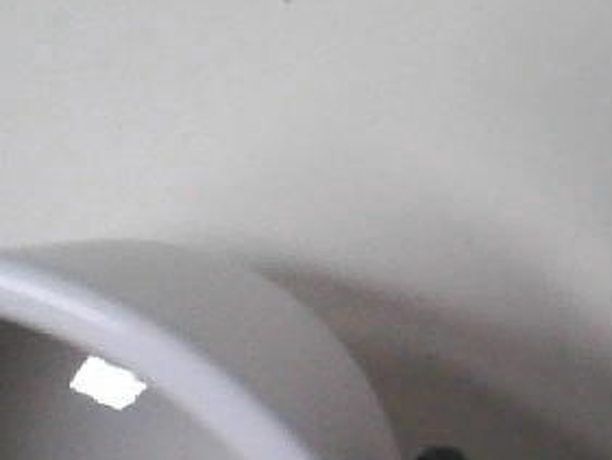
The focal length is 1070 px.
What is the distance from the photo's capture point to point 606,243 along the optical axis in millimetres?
174

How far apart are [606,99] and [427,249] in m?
0.04

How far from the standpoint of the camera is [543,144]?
18.0 centimetres

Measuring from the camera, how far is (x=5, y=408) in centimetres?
17.0

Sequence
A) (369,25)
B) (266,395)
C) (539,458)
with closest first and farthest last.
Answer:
(266,395)
(539,458)
(369,25)

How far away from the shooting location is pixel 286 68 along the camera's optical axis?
0.641 feet

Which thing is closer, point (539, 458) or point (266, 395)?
point (266, 395)

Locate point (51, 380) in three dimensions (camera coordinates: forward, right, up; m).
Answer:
(0.171, -0.040, -0.024)

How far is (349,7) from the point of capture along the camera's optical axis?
0.20 meters

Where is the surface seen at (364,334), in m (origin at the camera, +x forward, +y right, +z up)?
(0.181, 0.010, -0.018)

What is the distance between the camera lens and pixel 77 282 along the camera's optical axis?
0.08 m

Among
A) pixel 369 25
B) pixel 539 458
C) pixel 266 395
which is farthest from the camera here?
pixel 369 25

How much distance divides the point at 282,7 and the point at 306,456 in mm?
129

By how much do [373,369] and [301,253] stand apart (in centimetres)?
2.4

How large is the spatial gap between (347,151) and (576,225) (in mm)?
42

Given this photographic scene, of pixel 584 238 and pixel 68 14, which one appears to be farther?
pixel 68 14

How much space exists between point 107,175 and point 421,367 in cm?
6.8

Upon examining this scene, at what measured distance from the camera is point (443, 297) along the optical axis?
0.18 m

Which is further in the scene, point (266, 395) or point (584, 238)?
point (584, 238)

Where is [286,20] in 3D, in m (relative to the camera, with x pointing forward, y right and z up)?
(0.197, -0.003, 0.038)

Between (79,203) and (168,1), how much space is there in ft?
0.14

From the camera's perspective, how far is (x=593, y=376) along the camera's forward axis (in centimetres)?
17.0

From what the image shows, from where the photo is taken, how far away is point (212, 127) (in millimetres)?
197
